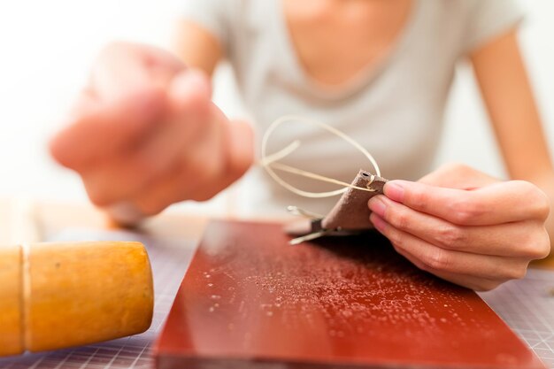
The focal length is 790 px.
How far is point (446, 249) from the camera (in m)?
0.367
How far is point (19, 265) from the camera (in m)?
0.320
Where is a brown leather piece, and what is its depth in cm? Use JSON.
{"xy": [354, 204], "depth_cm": 37.3}
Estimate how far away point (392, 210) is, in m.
0.363
